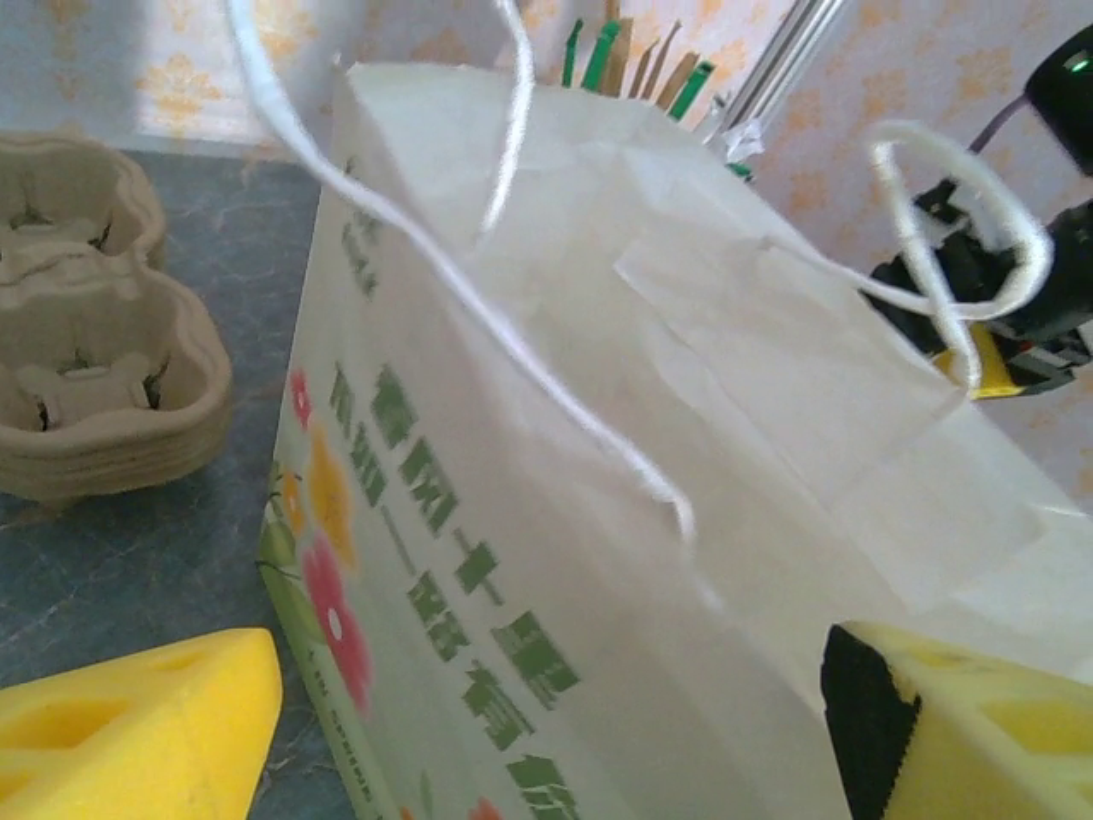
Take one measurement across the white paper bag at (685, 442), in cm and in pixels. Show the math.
Physical size ≈ 23.7 cm
Opposite edges: (277, 442), (1008, 442)
Size in pixels = 1008 − 277 = 731 px
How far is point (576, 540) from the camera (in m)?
0.116
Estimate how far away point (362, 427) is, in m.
0.182
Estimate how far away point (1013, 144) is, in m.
0.633
